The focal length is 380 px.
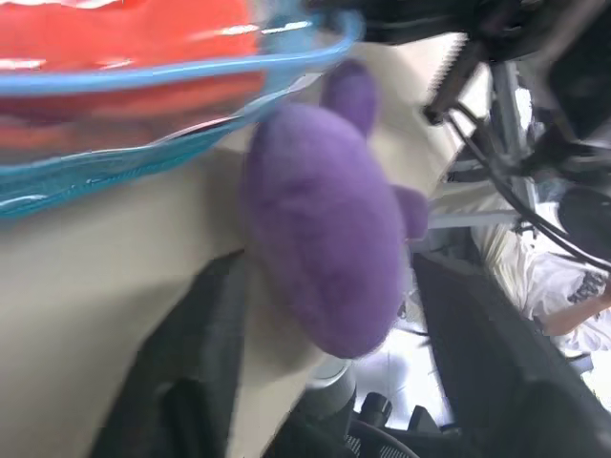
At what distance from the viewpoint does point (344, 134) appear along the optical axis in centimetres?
11.2

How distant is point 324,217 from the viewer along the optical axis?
107 mm

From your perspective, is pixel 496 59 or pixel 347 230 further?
pixel 496 59

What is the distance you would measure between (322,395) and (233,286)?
0.923ft

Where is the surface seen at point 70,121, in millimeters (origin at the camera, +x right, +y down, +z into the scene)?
(-45, -21, 72)

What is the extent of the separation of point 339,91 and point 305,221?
6.5 centimetres

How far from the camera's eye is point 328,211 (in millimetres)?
107

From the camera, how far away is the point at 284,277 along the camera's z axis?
0.385 ft

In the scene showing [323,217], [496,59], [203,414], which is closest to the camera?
[203,414]

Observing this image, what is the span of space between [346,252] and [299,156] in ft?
0.10

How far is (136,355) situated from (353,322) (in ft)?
0.20

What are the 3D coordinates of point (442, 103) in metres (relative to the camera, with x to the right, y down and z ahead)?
(0.070, -0.065, 0.191)

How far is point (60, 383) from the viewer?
0.335ft

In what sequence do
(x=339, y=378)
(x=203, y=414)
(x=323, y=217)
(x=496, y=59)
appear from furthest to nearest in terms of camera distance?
(x=339, y=378)
(x=496, y=59)
(x=323, y=217)
(x=203, y=414)

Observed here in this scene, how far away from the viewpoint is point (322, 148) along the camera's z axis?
107 millimetres

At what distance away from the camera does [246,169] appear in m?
0.12

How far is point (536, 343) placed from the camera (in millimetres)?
65

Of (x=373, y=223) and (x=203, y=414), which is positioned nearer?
(x=203, y=414)

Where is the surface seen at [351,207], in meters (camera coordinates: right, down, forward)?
(0.013, -0.007, 0.107)

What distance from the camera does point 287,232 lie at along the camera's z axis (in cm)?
11.1

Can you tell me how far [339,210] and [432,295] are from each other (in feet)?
0.11

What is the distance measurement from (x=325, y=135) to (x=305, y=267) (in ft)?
0.13

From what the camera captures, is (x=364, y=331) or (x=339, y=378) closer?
(x=364, y=331)
